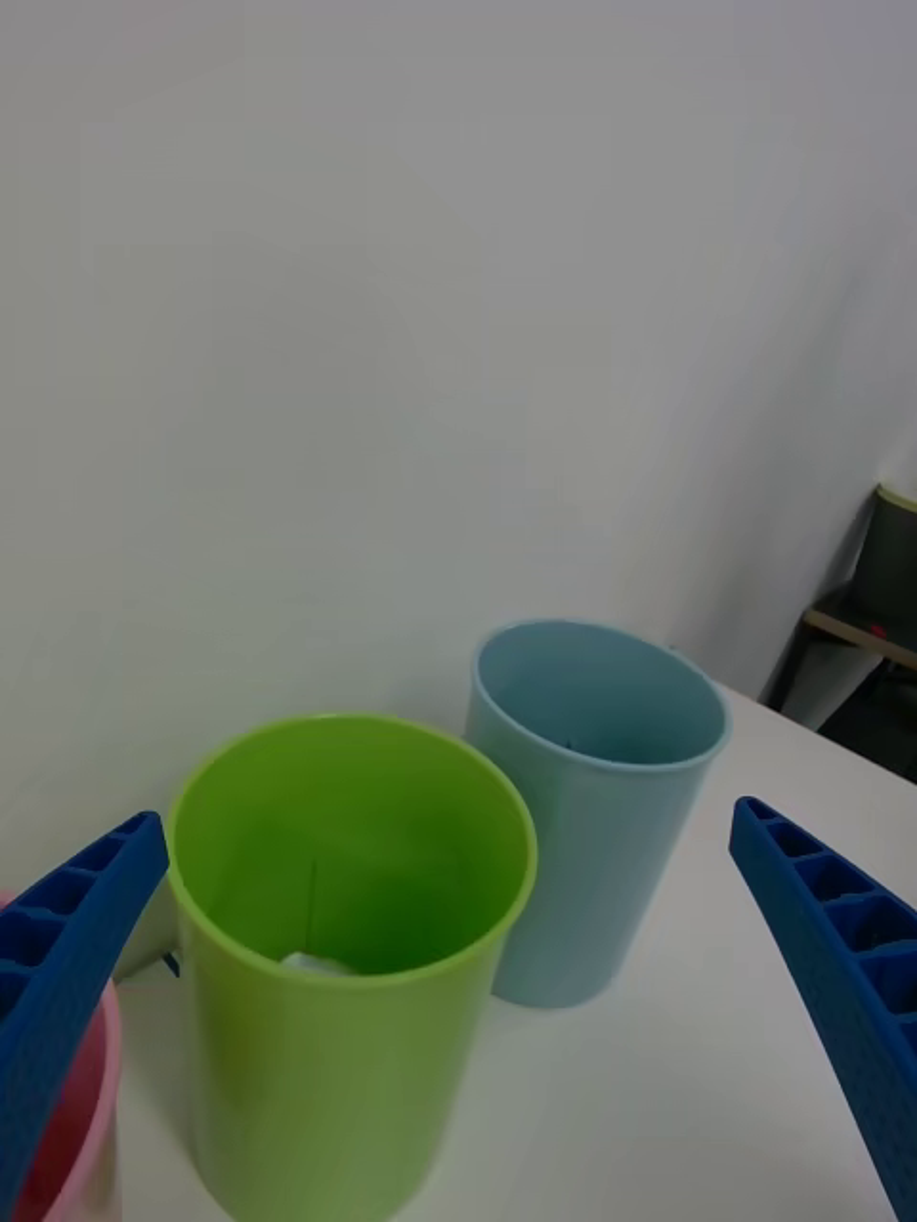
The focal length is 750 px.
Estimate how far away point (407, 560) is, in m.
0.555
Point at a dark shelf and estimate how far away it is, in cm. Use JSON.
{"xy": [879, 611], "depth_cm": 148.8}
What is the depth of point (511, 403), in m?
0.562
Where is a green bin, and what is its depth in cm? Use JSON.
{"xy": [352, 993], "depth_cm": 27.5}
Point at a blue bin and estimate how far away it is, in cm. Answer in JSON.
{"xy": [591, 820], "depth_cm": 42.8}
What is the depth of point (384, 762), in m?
0.420
